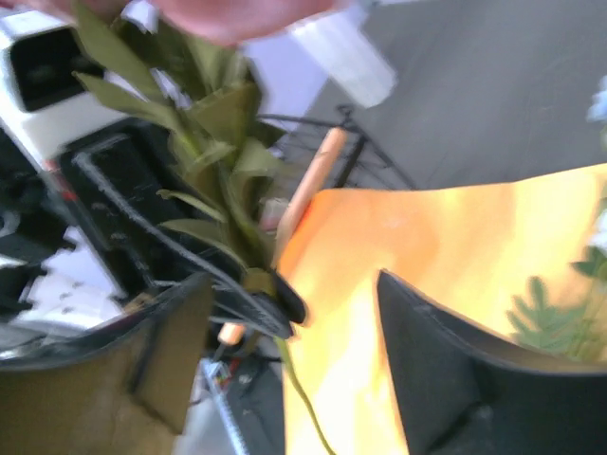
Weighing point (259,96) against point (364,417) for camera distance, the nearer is point (259,96).
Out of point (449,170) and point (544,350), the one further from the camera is point (449,170).
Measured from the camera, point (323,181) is 39.7 centimetres away.
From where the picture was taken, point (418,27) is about 68.9 centimetres away.
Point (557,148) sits 41.7 centimetres from the camera.
